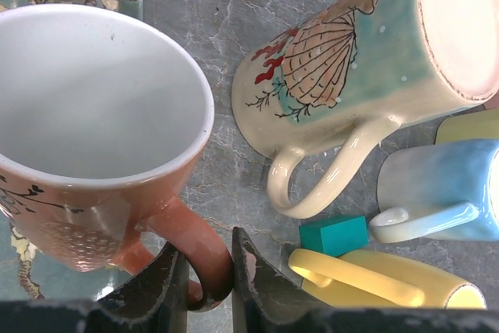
Operator: Is the yellow mug at (366, 277) less than 7 cm away from the gripper tips or not? (Y/N)
Robot: N
